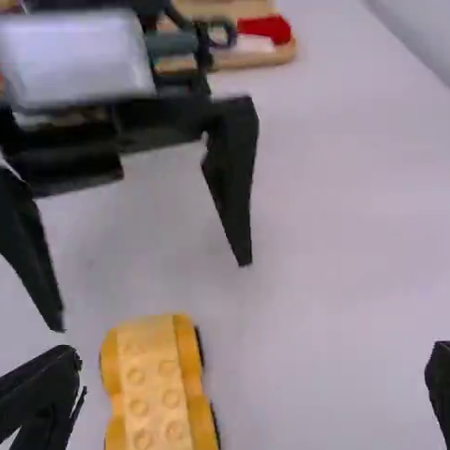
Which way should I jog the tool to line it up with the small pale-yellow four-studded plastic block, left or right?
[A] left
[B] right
[A]
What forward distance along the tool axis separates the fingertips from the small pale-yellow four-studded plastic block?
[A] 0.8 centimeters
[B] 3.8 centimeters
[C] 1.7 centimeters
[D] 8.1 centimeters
[D]
